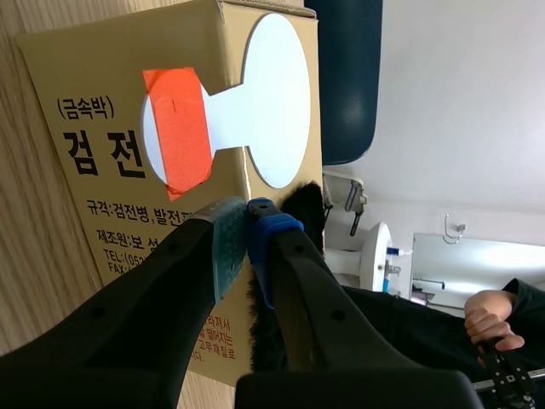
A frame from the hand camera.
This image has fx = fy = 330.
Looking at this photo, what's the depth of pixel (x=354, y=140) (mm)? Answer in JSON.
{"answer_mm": 670}
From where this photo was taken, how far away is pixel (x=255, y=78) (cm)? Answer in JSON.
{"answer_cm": 12.0}
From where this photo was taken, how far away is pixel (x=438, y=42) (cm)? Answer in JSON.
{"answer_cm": 112.0}
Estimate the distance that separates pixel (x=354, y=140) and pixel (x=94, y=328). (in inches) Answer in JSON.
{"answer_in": 25.8}
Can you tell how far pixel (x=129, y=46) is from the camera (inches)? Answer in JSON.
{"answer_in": 4.5}
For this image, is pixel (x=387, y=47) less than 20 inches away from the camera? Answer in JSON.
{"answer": false}
